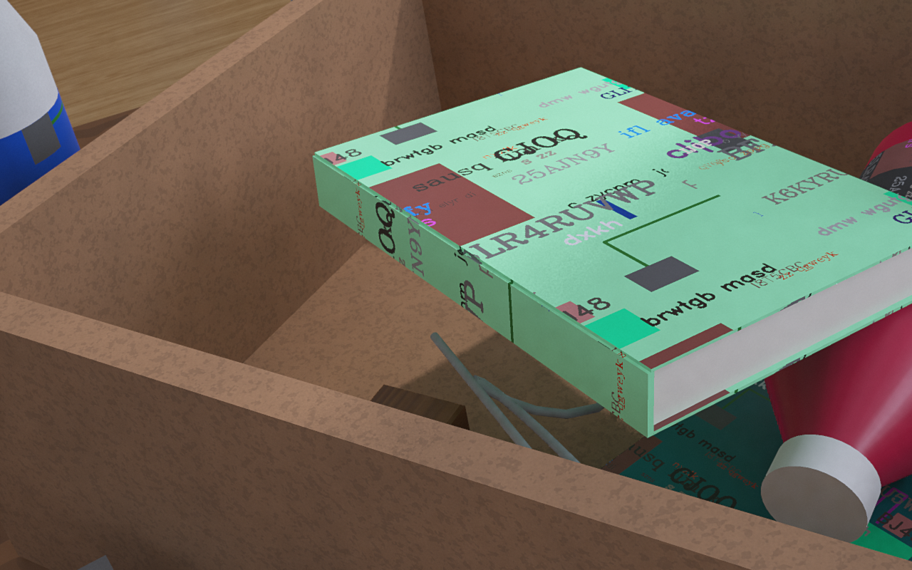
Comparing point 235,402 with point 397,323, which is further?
point 397,323

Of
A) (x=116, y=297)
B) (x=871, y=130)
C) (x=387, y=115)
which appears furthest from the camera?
(x=387, y=115)

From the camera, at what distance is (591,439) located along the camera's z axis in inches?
17.59

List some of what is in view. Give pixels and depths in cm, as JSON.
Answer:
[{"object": "book", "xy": [627, 239], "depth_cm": 35.6}]

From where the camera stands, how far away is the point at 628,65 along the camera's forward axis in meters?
0.537

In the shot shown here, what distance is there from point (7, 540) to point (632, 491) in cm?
28.3

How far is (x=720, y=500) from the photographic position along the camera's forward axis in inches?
15.40

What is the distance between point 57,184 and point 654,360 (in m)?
0.223

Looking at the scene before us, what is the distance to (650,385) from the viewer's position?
30.1 centimetres

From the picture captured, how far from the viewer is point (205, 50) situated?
3.036 meters

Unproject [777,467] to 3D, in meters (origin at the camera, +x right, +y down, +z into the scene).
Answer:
(0.089, 0.051, 0.343)

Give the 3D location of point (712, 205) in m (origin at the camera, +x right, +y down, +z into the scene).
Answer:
(0.077, -0.024, 0.371)

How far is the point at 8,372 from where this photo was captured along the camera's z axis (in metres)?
0.364

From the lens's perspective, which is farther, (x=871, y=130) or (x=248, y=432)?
(x=871, y=130)

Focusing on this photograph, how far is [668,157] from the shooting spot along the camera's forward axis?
0.402m

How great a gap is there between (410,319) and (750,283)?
0.216 meters

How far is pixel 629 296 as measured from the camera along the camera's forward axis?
0.329 m

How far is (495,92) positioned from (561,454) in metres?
0.239
